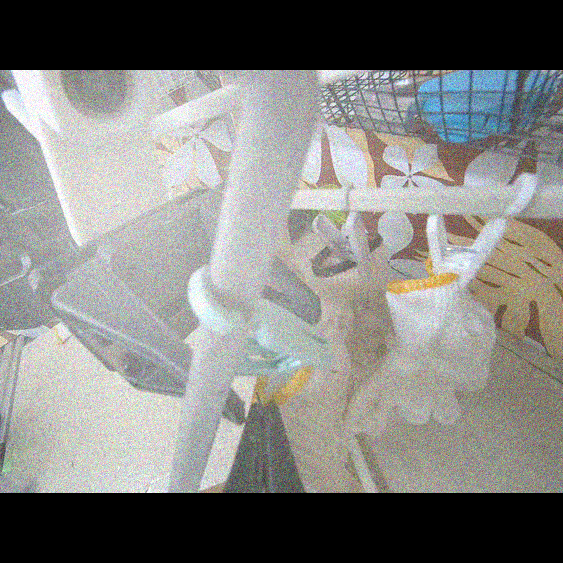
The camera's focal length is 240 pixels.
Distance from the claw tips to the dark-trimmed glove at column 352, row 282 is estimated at 11 centimeters.
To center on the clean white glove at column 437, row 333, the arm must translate right.
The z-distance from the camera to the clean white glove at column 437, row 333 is 15 centimeters.
